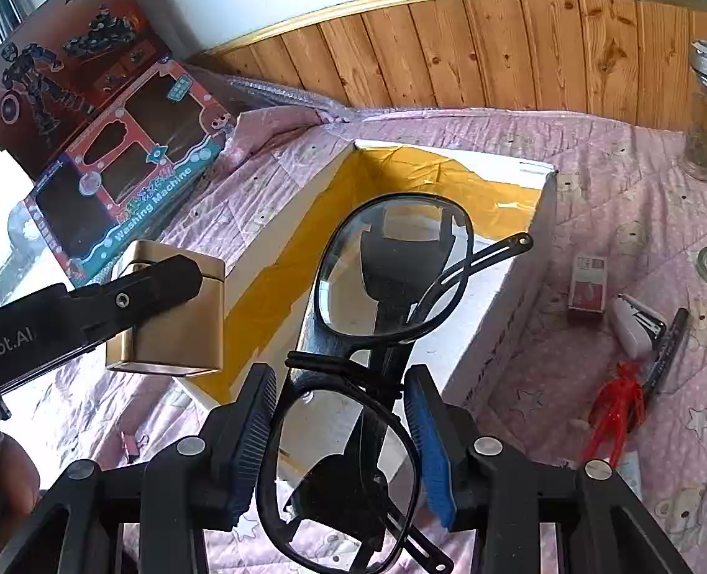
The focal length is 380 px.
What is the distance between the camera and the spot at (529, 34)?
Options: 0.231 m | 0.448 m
0.448 m
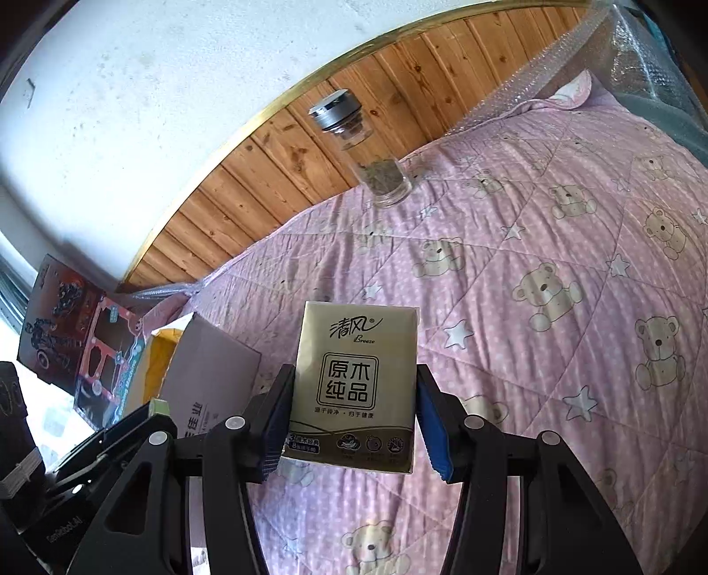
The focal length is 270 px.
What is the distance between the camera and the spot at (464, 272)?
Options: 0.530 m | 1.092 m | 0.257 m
0.257 m
